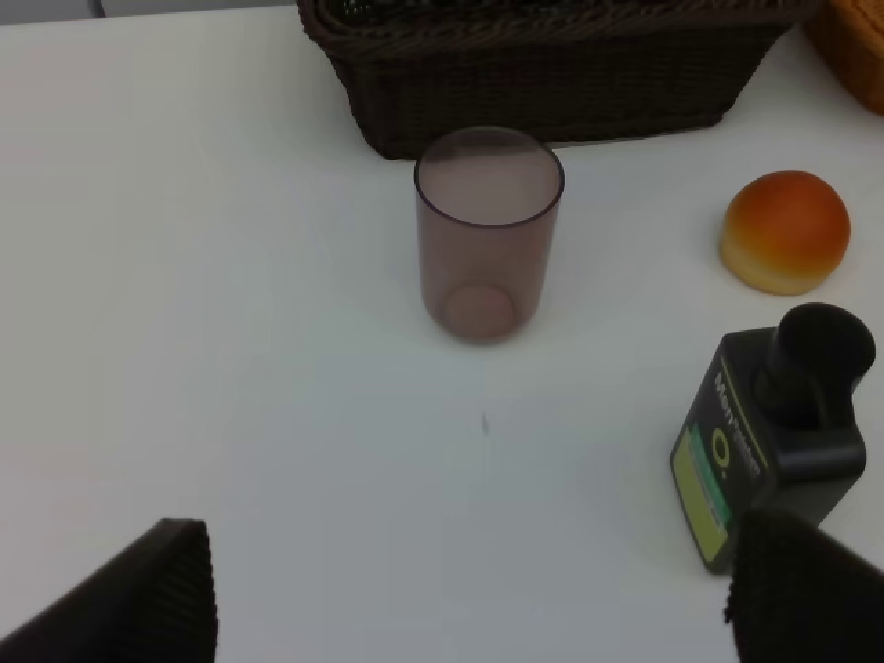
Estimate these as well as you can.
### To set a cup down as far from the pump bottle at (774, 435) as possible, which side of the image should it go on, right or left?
left

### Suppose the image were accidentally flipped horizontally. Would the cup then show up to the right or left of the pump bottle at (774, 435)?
right

